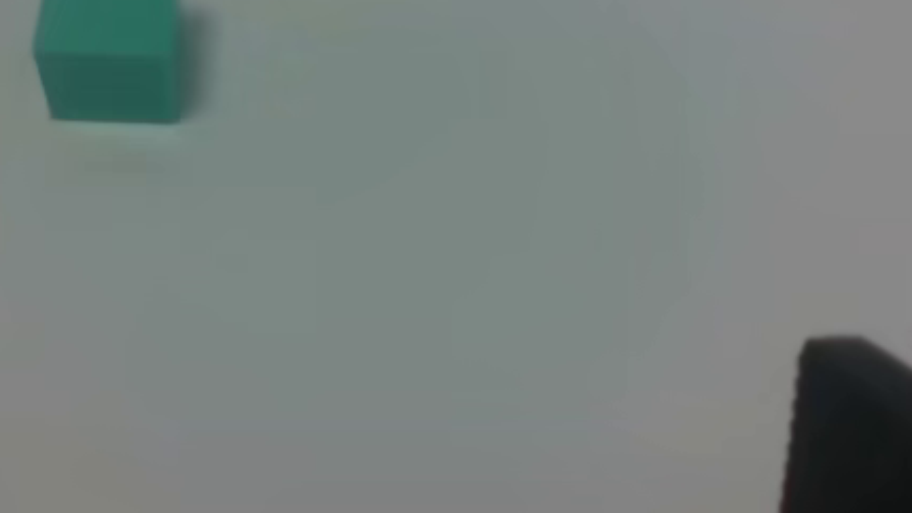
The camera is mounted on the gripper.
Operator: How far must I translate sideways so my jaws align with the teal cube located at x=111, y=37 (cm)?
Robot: From here, 5.6 cm left.
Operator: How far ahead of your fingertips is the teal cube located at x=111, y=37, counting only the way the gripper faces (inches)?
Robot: Still 10.0 in.
